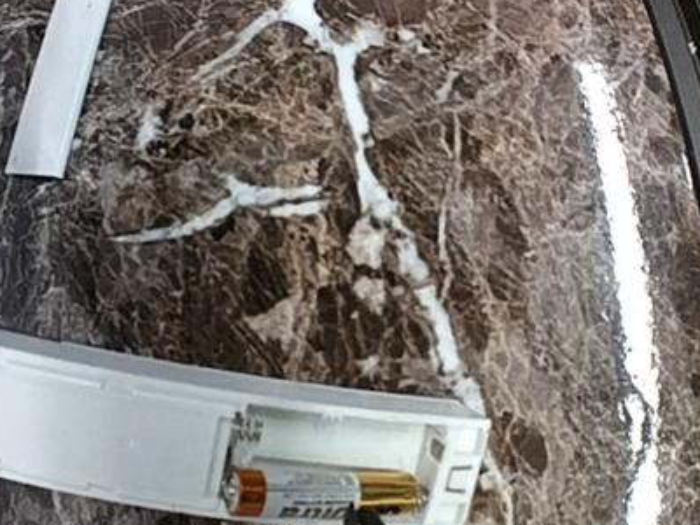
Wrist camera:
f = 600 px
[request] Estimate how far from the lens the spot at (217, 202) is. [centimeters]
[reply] About 18.1 cm.
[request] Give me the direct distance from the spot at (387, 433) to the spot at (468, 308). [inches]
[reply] Best guess: 1.8 in.
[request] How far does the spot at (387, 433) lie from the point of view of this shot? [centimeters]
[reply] I'd say 13.2 cm.
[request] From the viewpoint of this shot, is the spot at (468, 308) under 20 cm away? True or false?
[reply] True
